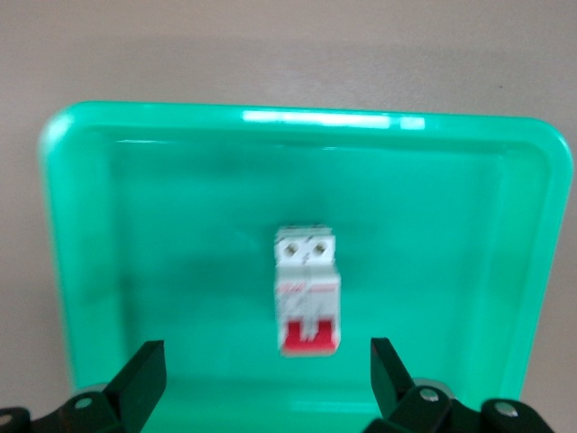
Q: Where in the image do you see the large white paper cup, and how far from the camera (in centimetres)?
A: I can't tell, because I don't see any large white paper cup.
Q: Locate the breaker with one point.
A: [308, 290]
